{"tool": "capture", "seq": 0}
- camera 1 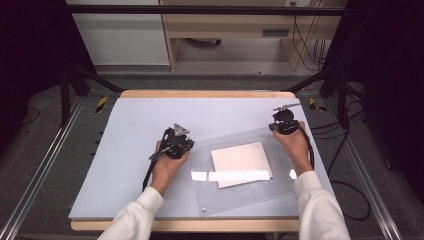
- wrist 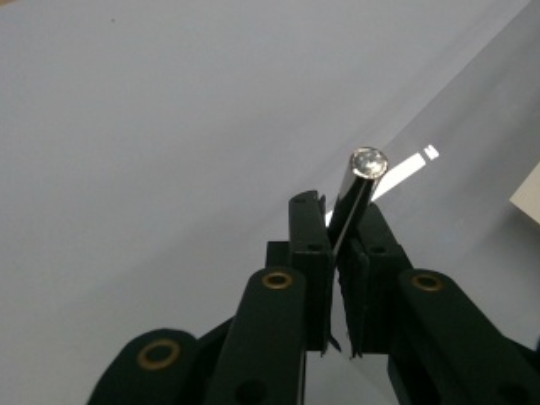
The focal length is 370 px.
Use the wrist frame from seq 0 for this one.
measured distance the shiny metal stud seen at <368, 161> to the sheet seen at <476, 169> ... 11.3 cm
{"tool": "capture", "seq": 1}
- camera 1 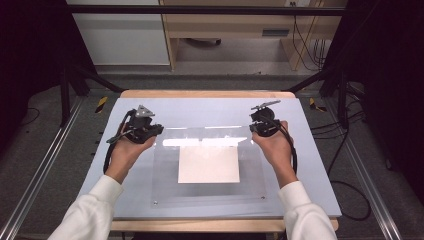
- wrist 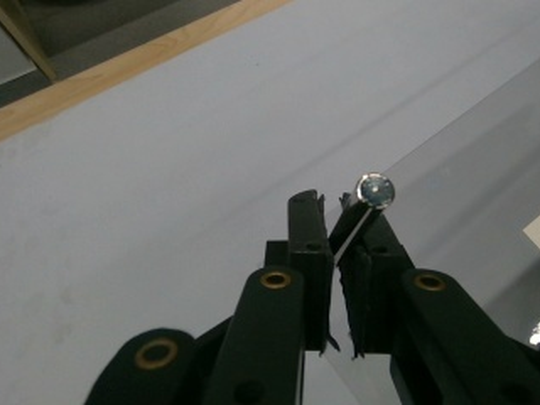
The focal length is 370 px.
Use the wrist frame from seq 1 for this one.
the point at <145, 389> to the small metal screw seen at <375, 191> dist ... 5.9 cm
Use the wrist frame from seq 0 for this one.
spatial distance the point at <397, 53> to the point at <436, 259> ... 12.8 cm
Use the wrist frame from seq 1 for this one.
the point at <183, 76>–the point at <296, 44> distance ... 10.5 cm
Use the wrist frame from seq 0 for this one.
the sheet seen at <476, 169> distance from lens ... 16.4 cm
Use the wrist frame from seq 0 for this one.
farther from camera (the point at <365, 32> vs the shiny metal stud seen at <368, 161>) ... the point at <365, 32>
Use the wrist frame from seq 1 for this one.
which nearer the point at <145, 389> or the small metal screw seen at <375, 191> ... the point at <145, 389>
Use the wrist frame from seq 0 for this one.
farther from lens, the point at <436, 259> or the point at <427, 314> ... the point at <436, 259>
